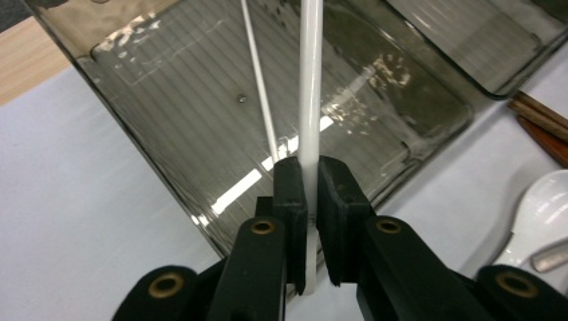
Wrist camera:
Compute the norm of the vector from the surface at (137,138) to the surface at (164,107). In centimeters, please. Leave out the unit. 8.9
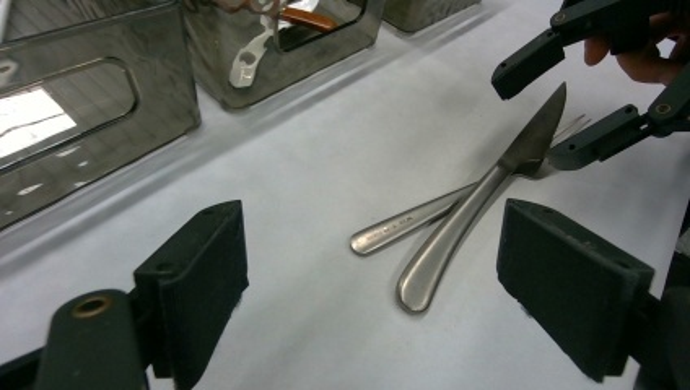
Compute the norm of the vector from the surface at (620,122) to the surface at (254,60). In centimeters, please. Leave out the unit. 18.9
